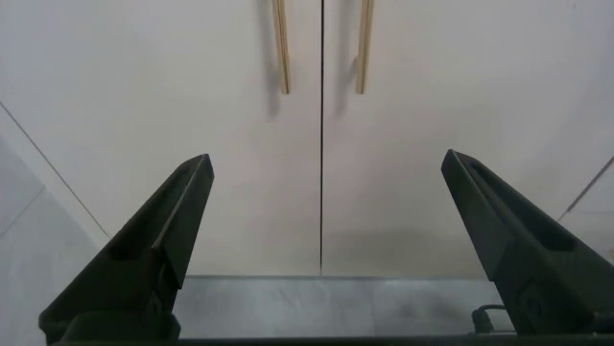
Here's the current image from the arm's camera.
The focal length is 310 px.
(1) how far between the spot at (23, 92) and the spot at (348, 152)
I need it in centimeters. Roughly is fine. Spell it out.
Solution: Thirty-seven centimetres.
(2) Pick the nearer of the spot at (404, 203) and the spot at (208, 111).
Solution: The spot at (208, 111).
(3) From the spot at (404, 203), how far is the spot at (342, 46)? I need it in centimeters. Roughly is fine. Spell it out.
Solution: Twenty-seven centimetres.
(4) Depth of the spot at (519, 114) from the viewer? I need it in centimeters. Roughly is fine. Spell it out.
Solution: Thirty-six centimetres.
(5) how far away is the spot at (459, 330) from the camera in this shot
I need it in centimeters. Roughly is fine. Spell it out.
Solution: Sixty-nine centimetres.
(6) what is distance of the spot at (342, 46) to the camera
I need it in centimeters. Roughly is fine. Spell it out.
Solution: Thirty centimetres.
